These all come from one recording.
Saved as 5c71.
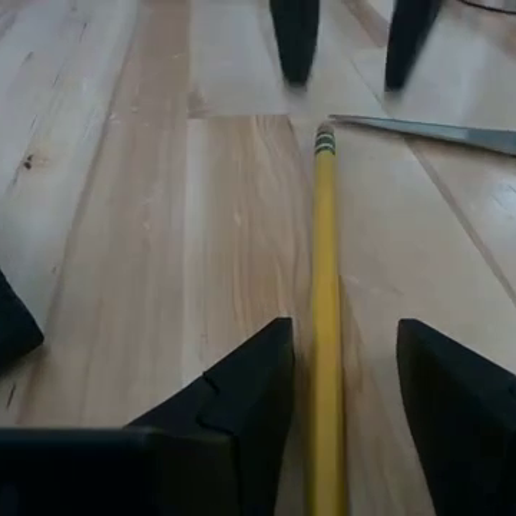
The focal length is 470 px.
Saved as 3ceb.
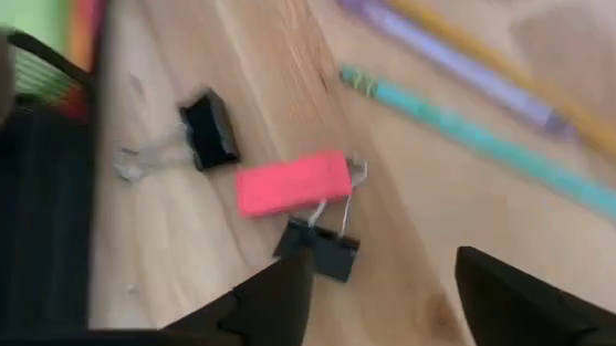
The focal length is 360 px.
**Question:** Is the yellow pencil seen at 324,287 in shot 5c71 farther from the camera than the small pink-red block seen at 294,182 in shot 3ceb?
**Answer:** no

